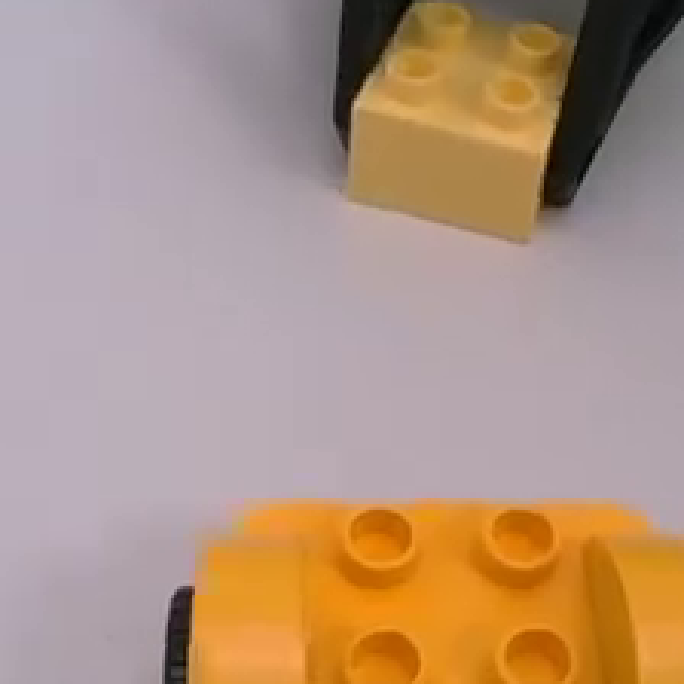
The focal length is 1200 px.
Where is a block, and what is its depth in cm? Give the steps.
Pixel: (456, 111)
Edges: (361, 90), (550, 138)
Size in pixels = √((550 − 361)² + (138 − 90)²) = 195 px
True size ≈ 3.2 cm
Distance = focal length × true size / size in pixels = 1200 × 3.2 / 195 = 19.7 cm
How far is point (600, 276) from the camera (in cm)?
20.3
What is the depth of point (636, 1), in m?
0.19
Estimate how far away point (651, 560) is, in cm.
13.1
